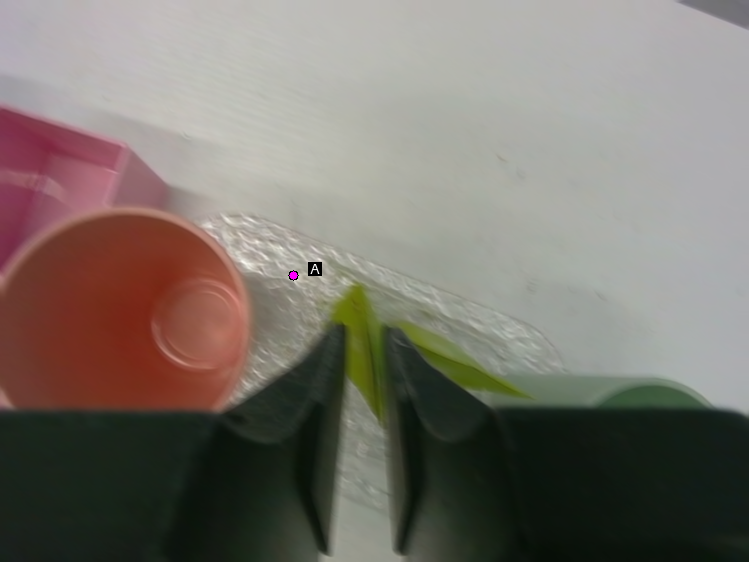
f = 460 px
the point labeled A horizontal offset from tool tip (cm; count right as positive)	-4.7
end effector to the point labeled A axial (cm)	11.0
